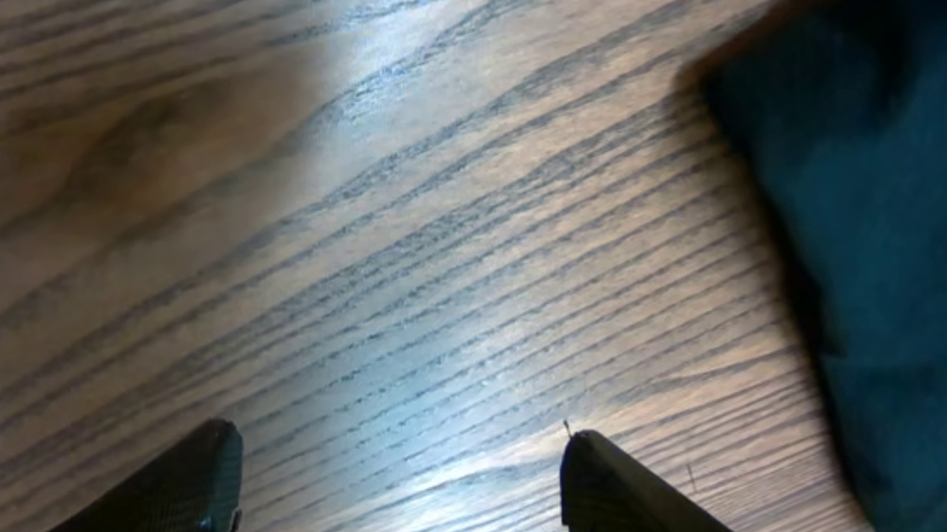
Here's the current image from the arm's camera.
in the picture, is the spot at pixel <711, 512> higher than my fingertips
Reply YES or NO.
NO

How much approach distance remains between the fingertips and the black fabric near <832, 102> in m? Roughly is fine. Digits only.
0.07

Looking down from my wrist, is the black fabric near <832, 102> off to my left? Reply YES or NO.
NO

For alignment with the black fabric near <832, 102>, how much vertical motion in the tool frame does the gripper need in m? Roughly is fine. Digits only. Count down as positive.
-0.04

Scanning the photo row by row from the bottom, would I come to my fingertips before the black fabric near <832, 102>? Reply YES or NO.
YES

